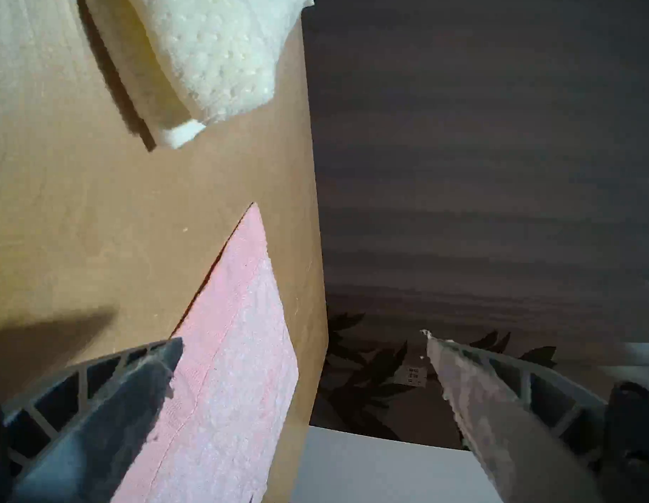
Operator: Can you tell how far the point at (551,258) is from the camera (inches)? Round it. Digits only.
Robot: 47
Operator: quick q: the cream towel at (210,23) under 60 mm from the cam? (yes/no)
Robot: no
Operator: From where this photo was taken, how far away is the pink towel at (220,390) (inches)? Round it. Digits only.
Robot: 11
